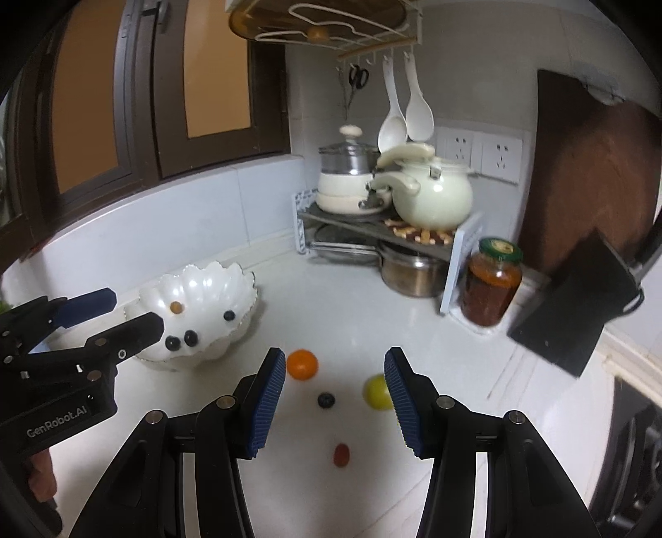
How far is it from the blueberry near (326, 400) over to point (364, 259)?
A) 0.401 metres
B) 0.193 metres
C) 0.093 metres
A
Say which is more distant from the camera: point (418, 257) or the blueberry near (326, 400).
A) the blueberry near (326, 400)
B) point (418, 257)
B
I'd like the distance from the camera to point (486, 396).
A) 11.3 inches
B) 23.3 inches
A
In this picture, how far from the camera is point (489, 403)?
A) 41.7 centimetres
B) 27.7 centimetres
B
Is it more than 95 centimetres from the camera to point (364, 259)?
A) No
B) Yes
A
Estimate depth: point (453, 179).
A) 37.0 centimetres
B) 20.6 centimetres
A
